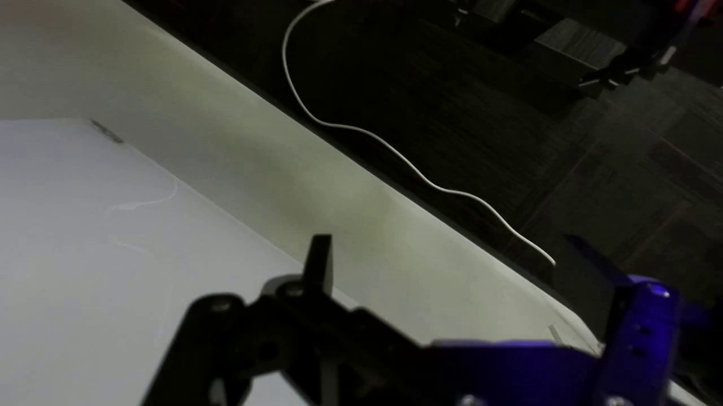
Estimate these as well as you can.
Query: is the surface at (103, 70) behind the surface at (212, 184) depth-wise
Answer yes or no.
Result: yes
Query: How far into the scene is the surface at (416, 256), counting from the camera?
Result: 84.2 cm
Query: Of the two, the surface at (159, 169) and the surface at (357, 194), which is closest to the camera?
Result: the surface at (159, 169)
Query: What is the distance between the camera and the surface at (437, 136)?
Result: 131.0 cm
